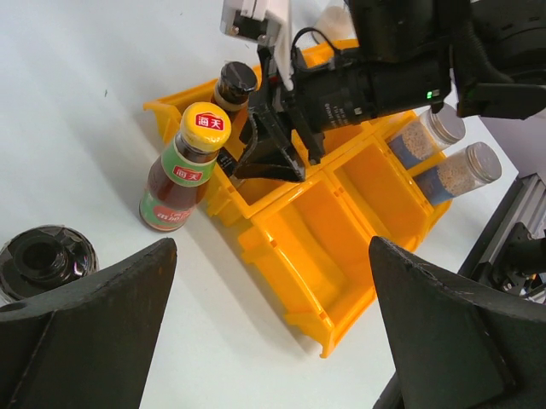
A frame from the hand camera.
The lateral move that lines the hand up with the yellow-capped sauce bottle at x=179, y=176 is 7.3 centimetres to the left.
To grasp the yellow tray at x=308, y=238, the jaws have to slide right.
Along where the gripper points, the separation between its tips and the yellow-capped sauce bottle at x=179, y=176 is 10.3 centimetres.
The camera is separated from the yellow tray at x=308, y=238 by 45.2 centimetres.
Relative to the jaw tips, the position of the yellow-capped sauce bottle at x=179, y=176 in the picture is higher.
